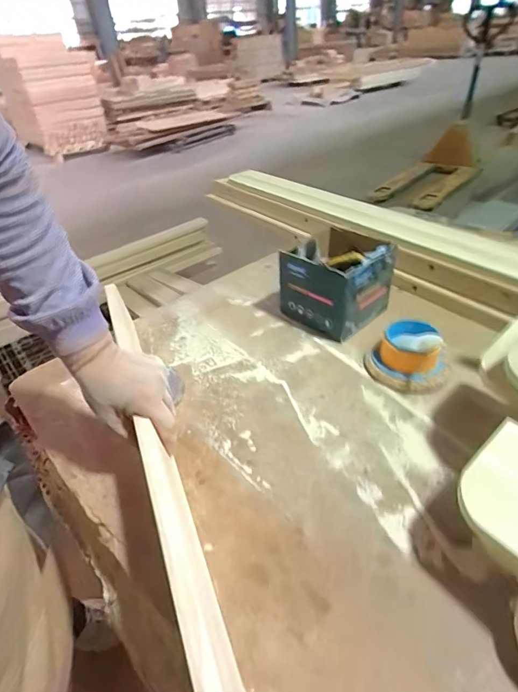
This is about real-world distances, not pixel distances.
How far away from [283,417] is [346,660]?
25.0cm

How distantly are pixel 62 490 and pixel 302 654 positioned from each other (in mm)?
347

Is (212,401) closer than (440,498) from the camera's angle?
No

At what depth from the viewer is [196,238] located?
233.7 centimetres

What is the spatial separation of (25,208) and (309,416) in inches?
14.49

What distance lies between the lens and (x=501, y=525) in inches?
11.65

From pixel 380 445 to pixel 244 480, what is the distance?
16.0 cm

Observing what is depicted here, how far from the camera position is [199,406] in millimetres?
523

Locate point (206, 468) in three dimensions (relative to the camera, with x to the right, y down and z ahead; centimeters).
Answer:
(-6.0, 14.0, 44.6)

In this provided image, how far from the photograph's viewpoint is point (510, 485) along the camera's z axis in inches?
12.15

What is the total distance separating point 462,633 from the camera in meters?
0.304

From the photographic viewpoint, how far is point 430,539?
365mm

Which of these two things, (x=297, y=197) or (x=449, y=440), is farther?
(x=297, y=197)

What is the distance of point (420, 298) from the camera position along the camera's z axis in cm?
68.4

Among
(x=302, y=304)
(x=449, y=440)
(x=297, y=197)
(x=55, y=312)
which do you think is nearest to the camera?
(x=55, y=312)

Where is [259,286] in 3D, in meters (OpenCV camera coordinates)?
(0.001, -0.117, 0.764)

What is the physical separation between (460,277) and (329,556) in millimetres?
484

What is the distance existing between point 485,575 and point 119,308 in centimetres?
57.6

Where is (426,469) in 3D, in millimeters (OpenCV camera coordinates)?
(181, 134, 423)

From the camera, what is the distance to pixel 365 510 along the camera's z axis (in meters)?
0.391

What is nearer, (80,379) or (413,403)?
(80,379)

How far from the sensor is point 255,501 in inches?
16.12

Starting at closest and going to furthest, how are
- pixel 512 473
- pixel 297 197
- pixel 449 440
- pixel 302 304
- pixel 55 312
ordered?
1. pixel 512 473
2. pixel 55 312
3. pixel 449 440
4. pixel 302 304
5. pixel 297 197
